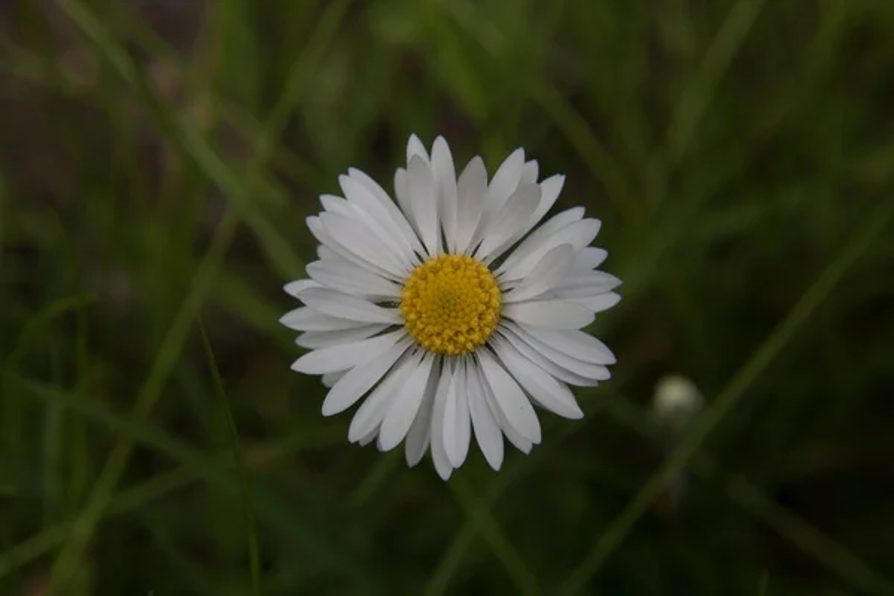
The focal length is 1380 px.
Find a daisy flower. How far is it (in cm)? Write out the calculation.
Position in the image: (450, 306)
Opposite edges: (283, 324), (617, 279)
Size in pixels = √((617 - 283)² + (324 - 279)²) = 337 px
True size ≈ 2.4 cm
Distance from the camera = focal length · true size / size in pixels = 1380 · 2.4 / 337 = 9.8 cm
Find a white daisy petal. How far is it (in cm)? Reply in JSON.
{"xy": [446, 189], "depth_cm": 10.0}
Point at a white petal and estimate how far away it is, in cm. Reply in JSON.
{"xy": [440, 425], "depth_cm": 9.9}
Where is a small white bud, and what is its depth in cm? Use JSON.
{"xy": [675, 403], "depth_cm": 12.3}
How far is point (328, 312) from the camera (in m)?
0.098
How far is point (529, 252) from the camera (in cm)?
10.0
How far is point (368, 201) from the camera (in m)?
0.101
